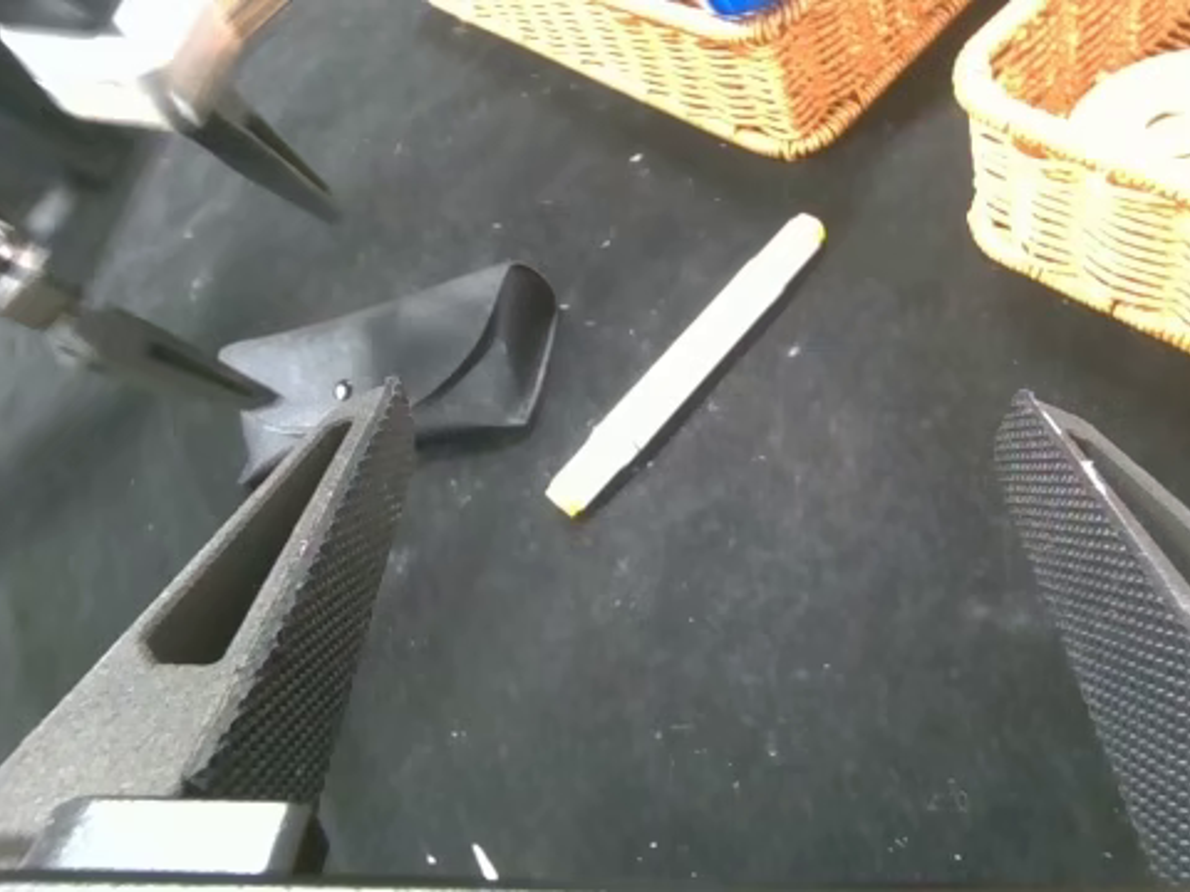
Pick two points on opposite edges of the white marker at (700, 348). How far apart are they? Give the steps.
Physical size ~ 15.3 cm
Edges: (558, 506), (816, 221)
Size in the image = sqrt((816 - 558)**2 + (506 - 221)**2) = 384 px
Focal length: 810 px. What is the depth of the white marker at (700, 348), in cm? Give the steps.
Depth = focal length * physical size / size in the image = 810 * 15.3 / 384 = 32.3 cm
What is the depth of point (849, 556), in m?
0.260
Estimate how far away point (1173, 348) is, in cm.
24.9
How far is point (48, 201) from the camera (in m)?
0.259
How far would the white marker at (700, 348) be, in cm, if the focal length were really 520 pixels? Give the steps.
Depth = focal length * physical size / size in the image = 520 * 15.3 / 384 = 20.7 cm
